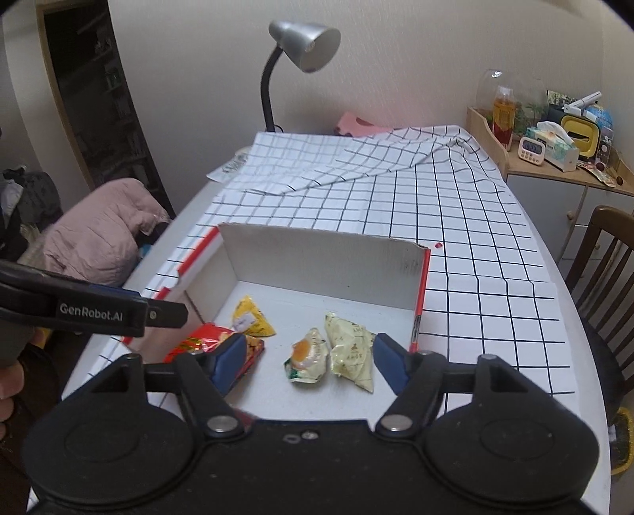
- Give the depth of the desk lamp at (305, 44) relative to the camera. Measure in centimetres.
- About 51.2 cm.
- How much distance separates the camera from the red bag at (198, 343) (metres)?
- About 0.295 m.
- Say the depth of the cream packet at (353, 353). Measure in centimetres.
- About 29.1 cm.
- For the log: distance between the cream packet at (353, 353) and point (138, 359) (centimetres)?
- About 23.9 cm.
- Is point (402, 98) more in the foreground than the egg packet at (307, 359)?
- Nope.
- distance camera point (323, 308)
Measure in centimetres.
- About 39.5 cm.
